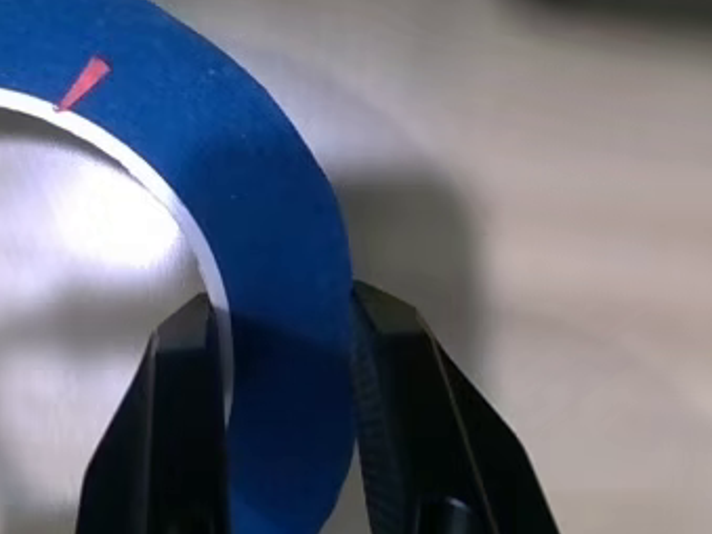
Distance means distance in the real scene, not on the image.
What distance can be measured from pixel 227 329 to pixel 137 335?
0.038 m

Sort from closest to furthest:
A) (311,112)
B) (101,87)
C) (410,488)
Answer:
(410,488) < (101,87) < (311,112)

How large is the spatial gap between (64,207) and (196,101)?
1.69 inches

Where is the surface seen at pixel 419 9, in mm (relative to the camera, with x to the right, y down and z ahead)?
(12, -52, 170)

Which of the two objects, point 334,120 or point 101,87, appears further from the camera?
point 334,120

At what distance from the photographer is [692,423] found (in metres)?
0.185

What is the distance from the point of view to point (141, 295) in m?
0.160

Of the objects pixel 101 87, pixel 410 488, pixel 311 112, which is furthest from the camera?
pixel 311 112

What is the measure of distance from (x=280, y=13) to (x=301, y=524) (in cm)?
9.7

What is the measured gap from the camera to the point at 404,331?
0.117 meters

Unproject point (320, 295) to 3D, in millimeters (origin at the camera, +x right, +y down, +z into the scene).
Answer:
(-6, 5, 136)

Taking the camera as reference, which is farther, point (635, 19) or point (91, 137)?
point (635, 19)

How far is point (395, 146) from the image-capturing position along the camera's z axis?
0.558ft

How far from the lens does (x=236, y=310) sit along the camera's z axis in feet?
0.430

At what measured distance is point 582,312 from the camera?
179mm

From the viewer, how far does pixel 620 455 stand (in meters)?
0.183

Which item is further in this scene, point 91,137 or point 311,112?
point 311,112

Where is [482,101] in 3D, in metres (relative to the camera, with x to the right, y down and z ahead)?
(0.025, -0.034, 0.173)

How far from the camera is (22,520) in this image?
0.160 meters

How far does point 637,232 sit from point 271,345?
0.088 metres

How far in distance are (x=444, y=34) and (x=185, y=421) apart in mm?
106

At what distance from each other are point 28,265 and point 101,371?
0.084 ft

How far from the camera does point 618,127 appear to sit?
0.179m
